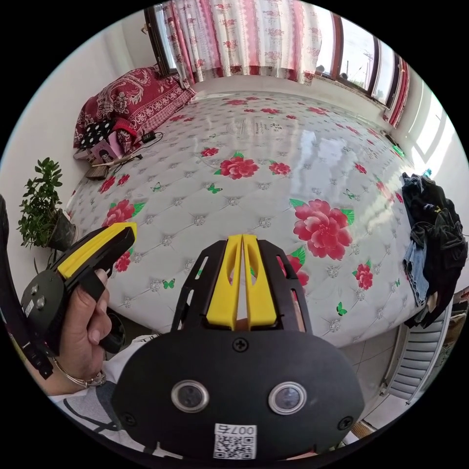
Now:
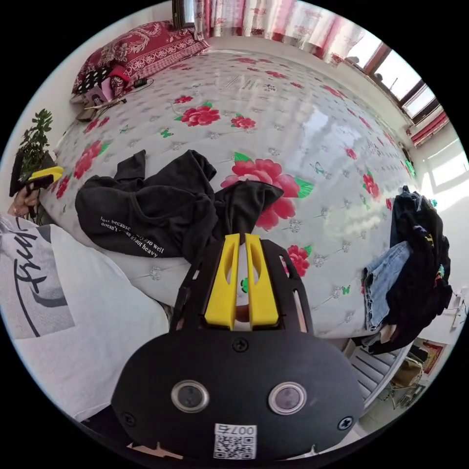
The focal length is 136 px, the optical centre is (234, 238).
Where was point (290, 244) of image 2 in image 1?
[358, 264]
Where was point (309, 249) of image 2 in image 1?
[369, 263]
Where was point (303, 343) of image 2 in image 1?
on the gripper
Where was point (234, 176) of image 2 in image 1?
[300, 221]
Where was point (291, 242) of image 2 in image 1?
[358, 263]
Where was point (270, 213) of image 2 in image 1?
[338, 245]
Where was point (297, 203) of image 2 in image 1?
[350, 230]
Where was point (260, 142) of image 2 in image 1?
[303, 184]
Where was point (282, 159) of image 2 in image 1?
[325, 195]
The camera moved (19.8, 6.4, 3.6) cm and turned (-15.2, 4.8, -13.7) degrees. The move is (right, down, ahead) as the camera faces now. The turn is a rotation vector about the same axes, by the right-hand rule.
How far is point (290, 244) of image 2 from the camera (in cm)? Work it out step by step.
Same point in image 1: (358, 264)
Lens distortion: too large to triangulate
Estimated depth ≈ 34.7 cm
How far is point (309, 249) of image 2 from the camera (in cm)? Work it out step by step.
Same point in image 1: (369, 263)
Lens distortion: too large to triangulate
Estimated depth ≈ 34.8 cm
